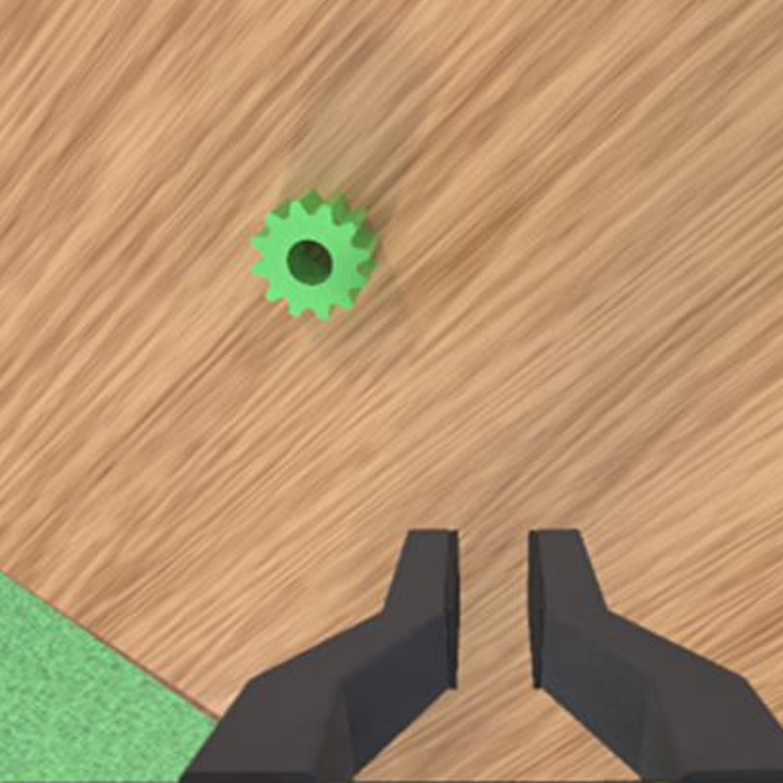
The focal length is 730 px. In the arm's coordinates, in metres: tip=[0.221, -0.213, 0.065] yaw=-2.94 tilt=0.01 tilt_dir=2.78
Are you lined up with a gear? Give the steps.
Gear: pixel (298, 265)
Going straight down, the gripper lands at: (486, 381)
Gap right in the picture ≈ -0.048 m
Gap up in the picture ≈ 0.037 m
Picture right, in the arm's axes = (cos(yaw), sin(yaw)) = (cos(-2.94), sin(-2.94)) = (-0.980, -0.200)
Picture up, in the arm's axes = (-sin(yaw), cos(yaw)) = (0.200, -0.980)
Move = gap right × picture right + gap up × picture up = -0.048 × (-0.980, -0.200) + 0.037 × (0.200, -0.980) = (0.054, -0.027) m
Goal = tip + move = (0.221, -0.213) + (0.054, -0.027) = (0.275, -0.240) m
Length of the move = √(0.054² + (-0.027)²) = 0.060 m
Lined up (within 0.02 m)? 0.060 ≥ 0.02, so no
